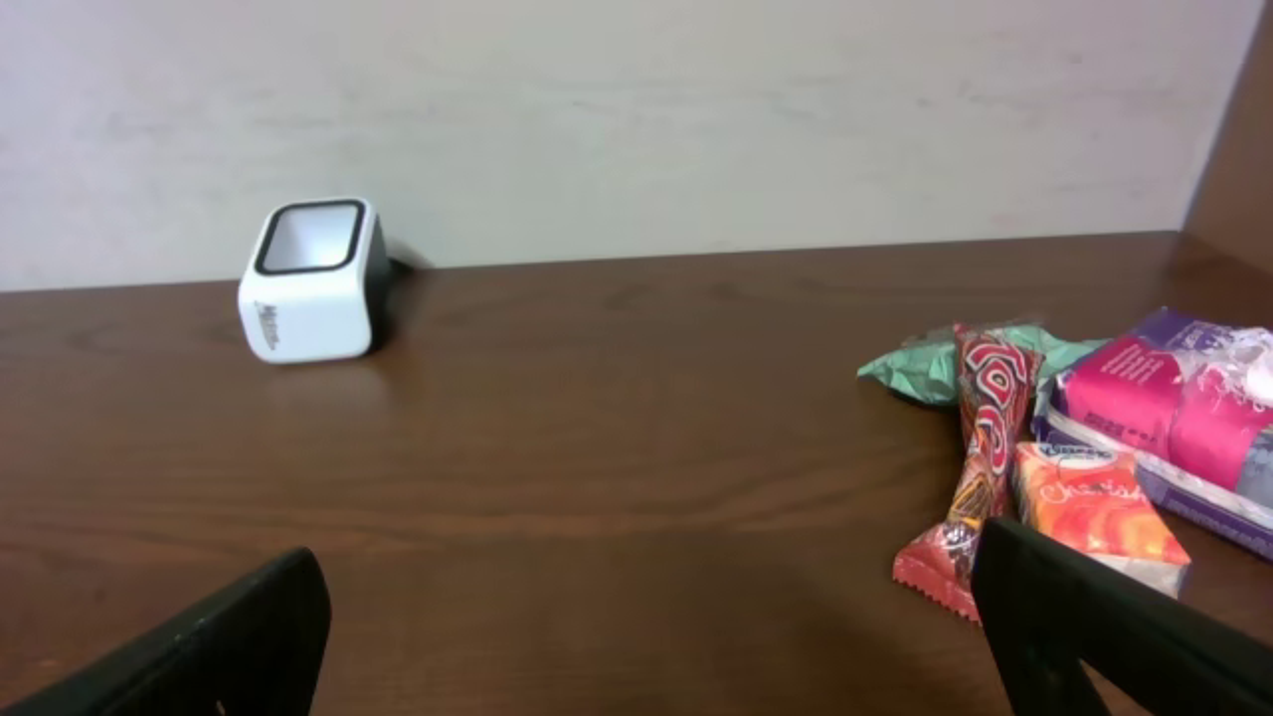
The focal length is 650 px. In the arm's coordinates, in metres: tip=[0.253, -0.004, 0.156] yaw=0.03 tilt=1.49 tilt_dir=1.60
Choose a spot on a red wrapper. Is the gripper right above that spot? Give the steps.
Red wrapper: at (971, 478)
Going straight down, the gripper lands: below the picture
Gap right in the picture: about 0.154 m
Gap up in the picture: about 0.169 m
Picture right, in the arm's axes = (cos(yaw), sin(yaw)) = (cos(0.03), sin(0.03)) = (1.000, 0.030)
Picture up, in the arm's axes = (-sin(yaw), cos(yaw)) = (-0.030, 1.000)
Move = gap right * picture right + gap up * picture up = 0.154 * (1.000, 0.030) + 0.169 * (-0.030, 1.000) = (0.149, 0.174) m
Goal = tip + move = (0.253, -0.004) + (0.149, 0.174) = (0.402, 0.170) m
Distance to move = sqrt(0.149^2 + 0.174^2) = 0.229 m
Lined up (within 0.02 m)? 0.229 >= 0.02, so no
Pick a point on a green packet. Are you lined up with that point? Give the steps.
Green packet: at (919, 366)
Going straight down, the gripper lands: below the picture
Gap right in the picture: about 0.167 m
Gap up in the picture: about 0.269 m
Picture right, in the arm's axes = (cos(yaw), sin(yaw)) = (cos(0.03), sin(0.03)) = (1.000, 0.030)
Picture up, in the arm's axes = (-sin(yaw), cos(yaw)) = (-0.030, 1.000)
Move = gap right * picture right + gap up * picture up = 0.167 * (1.000, 0.030) + 0.269 * (-0.030, 1.000) = (0.159, 0.274) m
Goal = tip + move = (0.253, -0.004) + (0.159, 0.274) = (0.412, 0.270) m
Distance to move = sqrt(0.159^2 + 0.274^2) = 0.317 m
Lined up (within 0.02 m)? 0.317 >= 0.02, so no
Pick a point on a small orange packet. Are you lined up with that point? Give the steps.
Small orange packet: at (1087, 504)
Going straight down, the gripper lands: below the picture
Gap right in the picture: about 0.200 m
Gap up in the picture: about 0.154 m
Picture right, in the arm's axes = (cos(yaw), sin(yaw)) = (cos(0.03), sin(0.03)) = (1.000, 0.030)
Picture up, in the arm's axes = (-sin(yaw), cos(yaw)) = (-0.030, 1.000)
Move = gap right * picture right + gap up * picture up = 0.200 * (1.000, 0.030) + 0.154 * (-0.030, 1.000) = (0.195, 0.160) m
Goal = tip + move = (0.253, -0.004) + (0.195, 0.160) = (0.448, 0.156) m
Distance to move = sqrt(0.195^2 + 0.160^2) = 0.252 m
Lined up (within 0.02 m)? 0.252 >= 0.02, so no
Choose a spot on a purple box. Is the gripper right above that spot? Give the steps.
Purple box: at (1176, 404)
Going straight down, the gripper lands: below the picture
Gap right in the picture: about 0.261 m
Gap up in the picture: about 0.196 m
Picture right, in the arm's axes = (cos(yaw), sin(yaw)) = (cos(0.03), sin(0.03)) = (1.000, 0.030)
Picture up, in the arm's axes = (-sin(yaw), cos(yaw)) = (-0.030, 1.000)
Move = gap right * picture right + gap up * picture up = 0.261 * (1.000, 0.030) + 0.196 * (-0.030, 1.000) = (0.255, 0.204) m
Goal = tip + move = (0.253, -0.004) + (0.255, 0.204) = (0.508, 0.200) m
Distance to move = sqrt(0.255^2 + 0.204^2) = 0.327 m
Lined up (within 0.02 m)? 0.327 >= 0.02, so no
